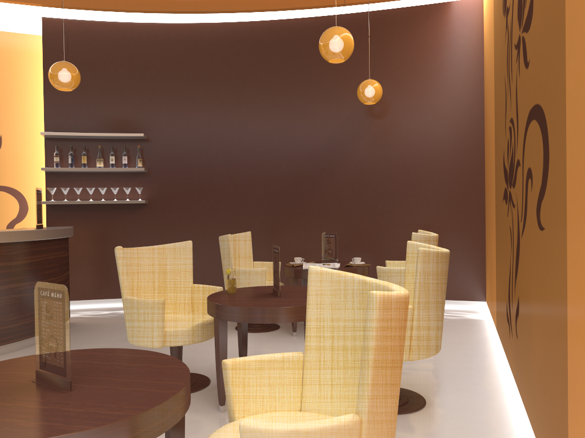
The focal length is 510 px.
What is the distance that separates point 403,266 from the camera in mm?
5557

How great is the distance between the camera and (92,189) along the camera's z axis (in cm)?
656

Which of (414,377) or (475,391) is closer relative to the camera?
(475,391)

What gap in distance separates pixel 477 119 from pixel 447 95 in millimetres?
479

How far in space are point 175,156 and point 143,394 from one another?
220 inches

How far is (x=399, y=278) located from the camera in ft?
16.2

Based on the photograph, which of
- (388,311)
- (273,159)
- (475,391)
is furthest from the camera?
(273,159)

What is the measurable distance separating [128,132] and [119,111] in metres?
0.30

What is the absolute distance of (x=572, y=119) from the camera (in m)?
1.66

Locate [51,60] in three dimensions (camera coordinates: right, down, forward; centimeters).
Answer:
(-312, -206, 657)

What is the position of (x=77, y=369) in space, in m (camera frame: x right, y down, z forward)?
(-0.77, 0.54, 1.82)

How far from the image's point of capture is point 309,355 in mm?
1978

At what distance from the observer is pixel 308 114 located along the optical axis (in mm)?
6703

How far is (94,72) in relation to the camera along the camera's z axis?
670 cm

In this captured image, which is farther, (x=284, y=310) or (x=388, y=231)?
(x=388, y=231)

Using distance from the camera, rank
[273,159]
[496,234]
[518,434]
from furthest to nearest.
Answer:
1. [273,159]
2. [496,234]
3. [518,434]

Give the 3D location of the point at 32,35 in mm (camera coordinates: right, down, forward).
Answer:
(-3683, -2599, 7170)

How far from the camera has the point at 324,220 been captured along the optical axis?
6.69 metres

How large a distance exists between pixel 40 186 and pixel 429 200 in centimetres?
540

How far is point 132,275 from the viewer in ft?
12.1

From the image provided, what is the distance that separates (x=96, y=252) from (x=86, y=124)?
1.70 m

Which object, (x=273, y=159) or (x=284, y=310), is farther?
(x=273, y=159)

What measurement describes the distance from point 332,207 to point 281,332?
2090 millimetres
